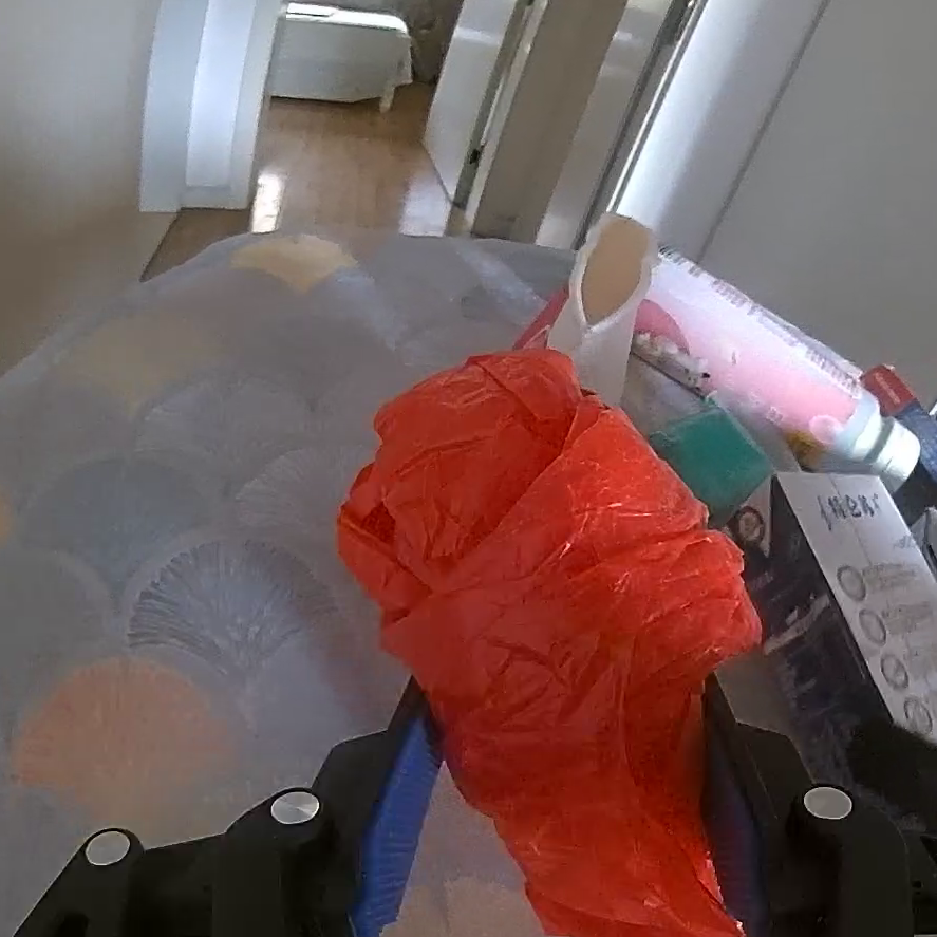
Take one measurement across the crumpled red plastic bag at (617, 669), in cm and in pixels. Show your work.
Actual size ≈ 5.6 cm
Edges: (445, 758), (750, 601)
Apparent size = sqrt((750 - 445)^2 + (758 - 601)^2) = 343 px
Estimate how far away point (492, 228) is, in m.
2.16
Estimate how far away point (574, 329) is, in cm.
18.3
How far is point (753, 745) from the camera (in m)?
0.09
